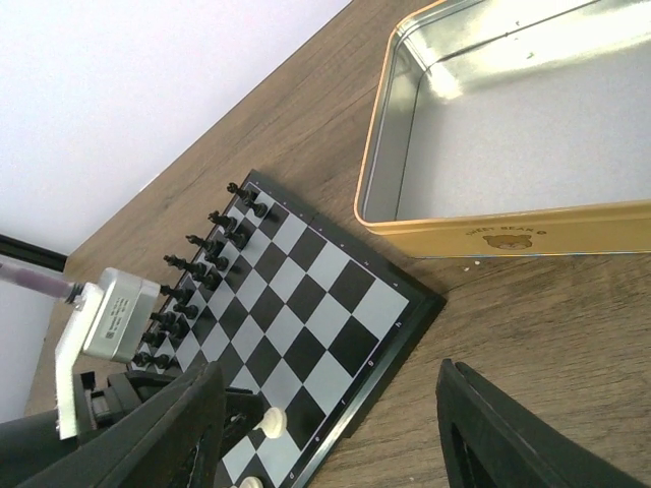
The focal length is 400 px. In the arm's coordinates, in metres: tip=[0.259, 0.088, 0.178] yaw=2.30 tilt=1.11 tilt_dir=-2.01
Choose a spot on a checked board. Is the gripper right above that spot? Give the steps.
Checked board: at (310, 322)
Where the gripper would land: (528, 434)
Gap right in the image ≈ -0.135 m
Gap up in the image ≈ 0.086 m
Image right, in the arm's axes = (cos(yaw), sin(yaw)) = (cos(2.30), sin(2.30)) = (-0.666, 0.746)
Image up, in the arm's axes = (-sin(yaw), cos(yaw)) = (-0.746, -0.666)
Move = gap right * image right + gap up * image up = -0.135 * (-0.666, 0.746) + 0.086 * (-0.746, -0.666) = (0.026, -0.158) m
New position = tip + move = (0.259, 0.088) + (0.026, -0.158) = (0.285, -0.070) m
Distance to move = sqrt(0.026^2 + (-0.158)^2) = 0.160 m
Lined up (within 0.02 m)? 0.160 >= 0.02, so no
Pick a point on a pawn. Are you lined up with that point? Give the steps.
Pawn: at (190, 310)
Where the gripper would land: (528, 434)
Gap right in the image ≈ -0.294 m
Gap up in the image ≈ 0.130 m
Image right, in the arm's axes = (cos(yaw), sin(yaw)) = (cos(2.30), sin(2.30)) = (-0.666, 0.746)
Image up, in the arm's axes = (-sin(yaw), cos(yaw)) = (-0.746, -0.666)
Move = gap right * image right + gap up * image up = -0.294 * (-0.666, 0.746) + 0.130 * (-0.746, -0.666) = (0.099, -0.306) m
New position = tip + move = (0.259, 0.088) + (0.099, -0.306) = (0.358, -0.218) m
Distance to move = sqrt(0.099^2 + (-0.306)^2) = 0.322 m
Lined up (within 0.02 m)? 0.322 >= 0.02, so no
